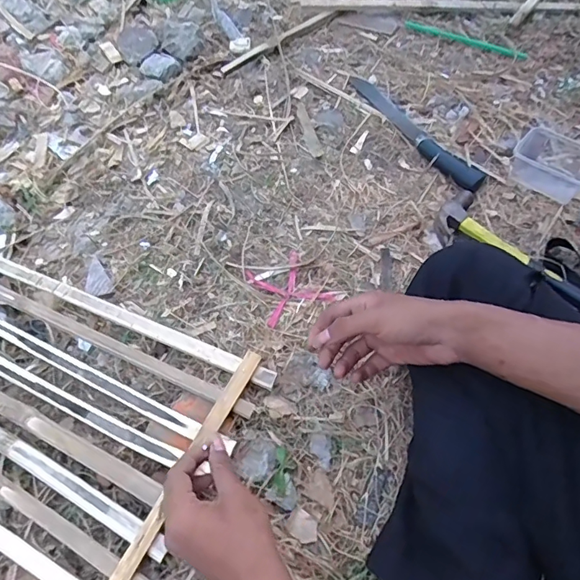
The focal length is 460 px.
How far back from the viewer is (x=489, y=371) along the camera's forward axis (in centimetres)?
40.2

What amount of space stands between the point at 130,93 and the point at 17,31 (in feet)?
0.895

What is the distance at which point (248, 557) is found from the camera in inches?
13.53

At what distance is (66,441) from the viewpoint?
49.0 centimetres

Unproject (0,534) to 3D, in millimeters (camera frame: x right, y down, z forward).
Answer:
(-284, 241, 455)

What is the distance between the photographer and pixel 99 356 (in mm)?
568

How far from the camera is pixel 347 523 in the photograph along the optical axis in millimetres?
460

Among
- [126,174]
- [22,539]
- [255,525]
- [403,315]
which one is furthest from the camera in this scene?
[126,174]

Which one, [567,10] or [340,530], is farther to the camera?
[567,10]

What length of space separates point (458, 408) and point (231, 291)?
30.0 cm

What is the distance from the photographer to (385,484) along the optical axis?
1.550 feet

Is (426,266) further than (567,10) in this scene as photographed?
No

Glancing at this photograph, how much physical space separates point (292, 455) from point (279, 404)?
5.5 centimetres

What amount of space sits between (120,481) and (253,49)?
0.722 meters

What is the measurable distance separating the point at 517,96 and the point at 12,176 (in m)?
0.784

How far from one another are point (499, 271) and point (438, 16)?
60.6cm

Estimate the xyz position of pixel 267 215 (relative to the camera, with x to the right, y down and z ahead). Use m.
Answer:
(-0.032, -0.103, 0.645)

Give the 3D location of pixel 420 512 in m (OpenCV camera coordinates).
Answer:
(0.119, 0.204, 0.426)

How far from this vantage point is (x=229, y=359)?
0.528 meters

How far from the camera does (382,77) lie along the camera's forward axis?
76.4 centimetres

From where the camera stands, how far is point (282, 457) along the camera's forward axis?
18.90 inches

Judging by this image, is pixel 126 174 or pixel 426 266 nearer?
pixel 426 266

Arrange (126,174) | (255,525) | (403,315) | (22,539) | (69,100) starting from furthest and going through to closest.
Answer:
(69,100) → (126,174) → (22,539) → (403,315) → (255,525)
